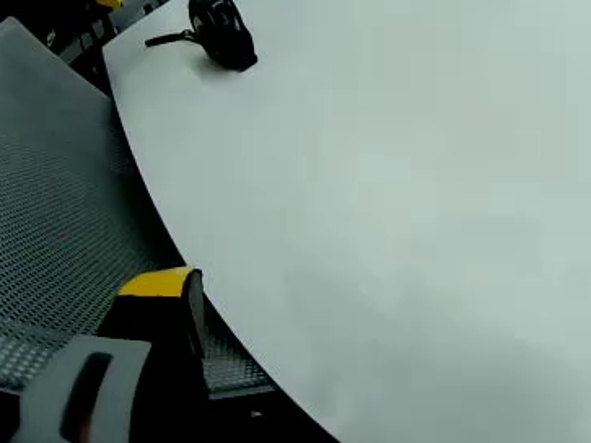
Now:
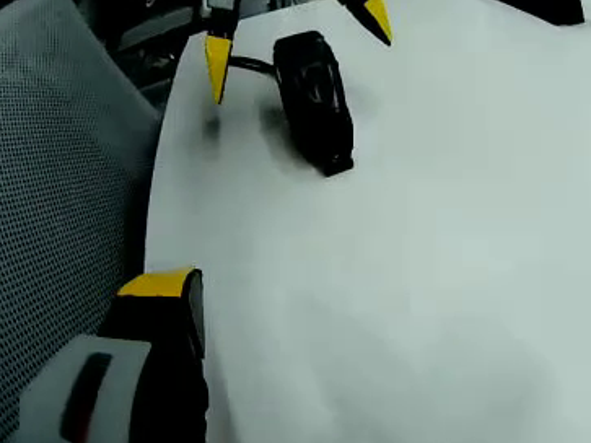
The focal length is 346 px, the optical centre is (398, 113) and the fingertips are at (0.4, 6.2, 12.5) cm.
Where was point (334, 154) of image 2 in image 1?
[242, 56]
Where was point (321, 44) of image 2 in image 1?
out of view
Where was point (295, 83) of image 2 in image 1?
[208, 17]
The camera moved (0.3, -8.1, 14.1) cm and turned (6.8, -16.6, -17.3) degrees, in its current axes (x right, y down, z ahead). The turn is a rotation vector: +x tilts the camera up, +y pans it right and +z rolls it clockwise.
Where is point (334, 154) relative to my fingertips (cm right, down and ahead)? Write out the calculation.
In image 1: (242, 56)
Lens distortion: too large to triangulate
Depth by eye ≈ 25.7 cm
Right of the camera = (x - centre x) · depth / focal length = (334 - 398) · 25.7 / 346 = -4.8 cm
Down from the camera = (y - centre y) · depth / focal length = (154 - 113) · 25.7 / 346 = 3.0 cm
From the fingertips = (right, down, depth) - fingertips = (-4.8, 3.0, 25.7) - (0.4, 6.2, 12.5) = (-5.2, -3.2, 13.2) cm
Between the fingers? no
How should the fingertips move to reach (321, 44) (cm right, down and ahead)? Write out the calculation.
In image 1: out of view, so can't triangulate
Depth by eye ≈ 25.4 cm
Right of the camera ≈ -5.8 cm
Down from the camera ≈ -5.2 cm
From the fingertips = (right, down, depth) - fingertips = (-5.8, -5.2, 25.4) - (0.4, 6.2, 12.5) = (-6.2, -11.4, 12.9) cm
Between the fingers? no
